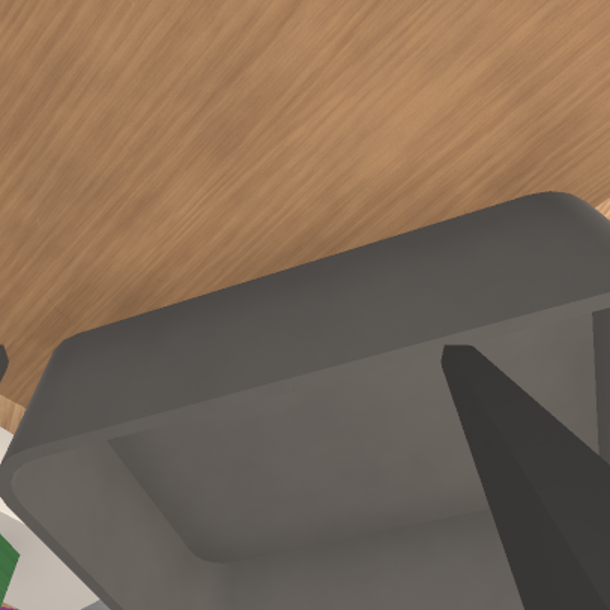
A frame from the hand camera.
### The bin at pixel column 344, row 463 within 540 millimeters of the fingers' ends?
yep

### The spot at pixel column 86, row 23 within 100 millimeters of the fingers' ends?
nope

